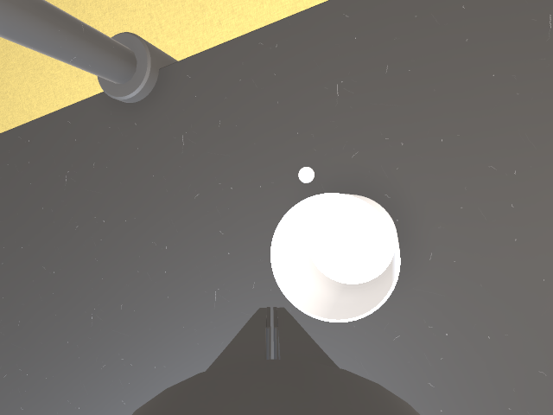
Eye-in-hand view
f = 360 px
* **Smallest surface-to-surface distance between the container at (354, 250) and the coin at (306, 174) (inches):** 1.2
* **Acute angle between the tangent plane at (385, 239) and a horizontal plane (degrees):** 0
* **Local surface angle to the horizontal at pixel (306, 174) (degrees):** 0
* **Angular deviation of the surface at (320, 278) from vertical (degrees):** 0
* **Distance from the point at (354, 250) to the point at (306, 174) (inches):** 4.1
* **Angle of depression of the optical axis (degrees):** 72
